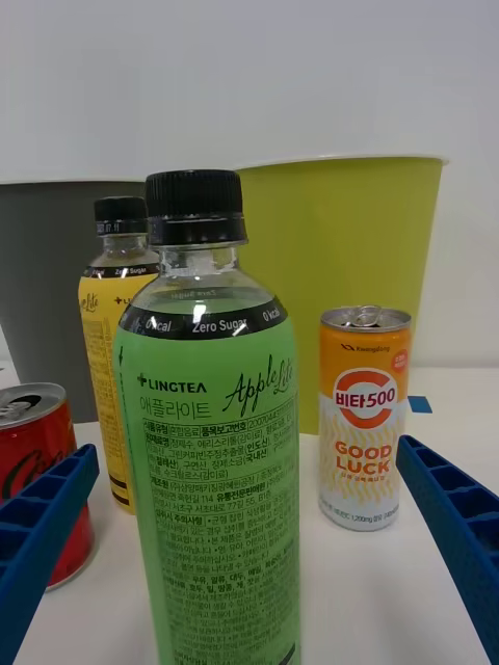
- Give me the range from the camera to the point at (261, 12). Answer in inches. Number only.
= 16.1
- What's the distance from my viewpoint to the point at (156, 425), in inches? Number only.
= 4.7
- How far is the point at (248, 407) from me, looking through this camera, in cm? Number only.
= 11.8
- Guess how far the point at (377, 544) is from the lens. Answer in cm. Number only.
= 24.4
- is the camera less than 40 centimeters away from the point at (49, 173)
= No
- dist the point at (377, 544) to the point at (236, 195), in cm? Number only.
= 22.4
